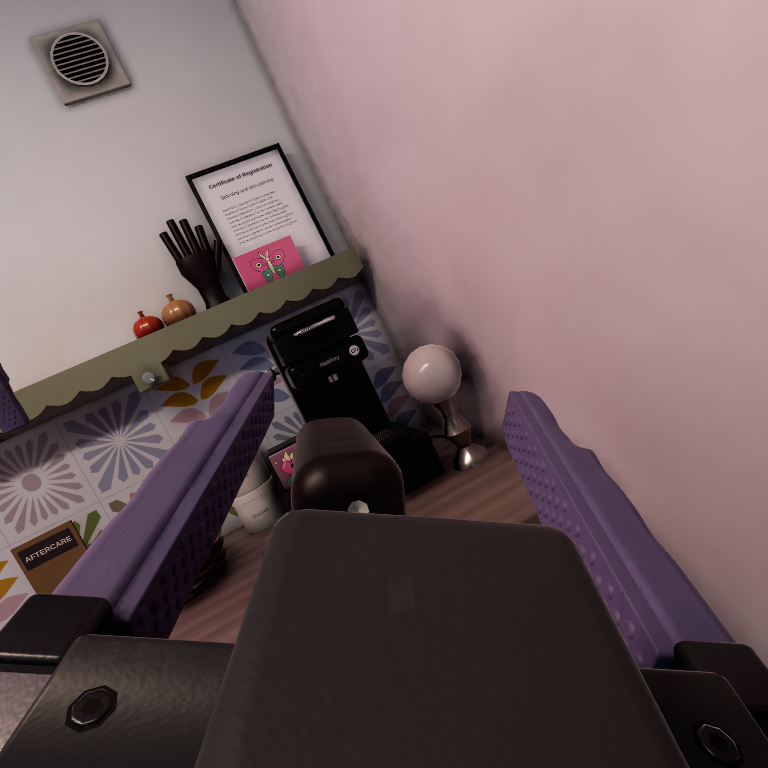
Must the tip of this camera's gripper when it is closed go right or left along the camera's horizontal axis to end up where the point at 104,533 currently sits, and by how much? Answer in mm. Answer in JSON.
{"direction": "left", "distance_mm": 54}

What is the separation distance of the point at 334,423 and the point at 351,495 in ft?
0.42

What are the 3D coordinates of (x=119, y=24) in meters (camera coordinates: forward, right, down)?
(1.007, -0.557, -0.757)

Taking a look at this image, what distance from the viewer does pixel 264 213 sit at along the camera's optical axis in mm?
1040

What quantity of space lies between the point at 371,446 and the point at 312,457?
34 mm

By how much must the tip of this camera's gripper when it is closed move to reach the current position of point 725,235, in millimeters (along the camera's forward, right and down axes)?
(156, 229, -107)

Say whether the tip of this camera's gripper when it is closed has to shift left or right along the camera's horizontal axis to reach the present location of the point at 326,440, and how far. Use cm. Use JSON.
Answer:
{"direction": "left", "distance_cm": 3.7}

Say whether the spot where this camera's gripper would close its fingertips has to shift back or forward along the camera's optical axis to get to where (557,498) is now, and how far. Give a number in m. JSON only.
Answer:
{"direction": "back", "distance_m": 0.051}

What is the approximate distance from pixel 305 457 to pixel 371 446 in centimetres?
3.6

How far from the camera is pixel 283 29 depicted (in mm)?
872

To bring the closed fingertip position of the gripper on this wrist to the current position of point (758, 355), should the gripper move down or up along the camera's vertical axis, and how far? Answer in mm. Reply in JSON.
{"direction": "up", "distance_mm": 27}

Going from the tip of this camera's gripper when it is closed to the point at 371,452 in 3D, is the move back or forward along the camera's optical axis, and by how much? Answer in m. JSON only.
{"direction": "forward", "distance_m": 0.081}

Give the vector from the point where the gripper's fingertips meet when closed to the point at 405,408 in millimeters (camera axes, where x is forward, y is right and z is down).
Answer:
(999, 50, 53)

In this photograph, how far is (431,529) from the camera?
0.05 meters

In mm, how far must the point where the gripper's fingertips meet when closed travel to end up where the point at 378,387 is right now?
981

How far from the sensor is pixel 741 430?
0.38 meters

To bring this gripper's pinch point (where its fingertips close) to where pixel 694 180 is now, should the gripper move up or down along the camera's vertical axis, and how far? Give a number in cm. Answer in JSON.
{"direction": "up", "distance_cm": 14.6}

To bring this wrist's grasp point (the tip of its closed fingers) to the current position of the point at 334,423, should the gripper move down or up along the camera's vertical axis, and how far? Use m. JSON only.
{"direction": "down", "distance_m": 0.023}

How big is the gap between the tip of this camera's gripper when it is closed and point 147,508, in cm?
9.0

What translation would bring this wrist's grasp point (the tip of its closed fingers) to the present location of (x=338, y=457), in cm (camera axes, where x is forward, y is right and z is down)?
(7.5, -2.5, 3.1)
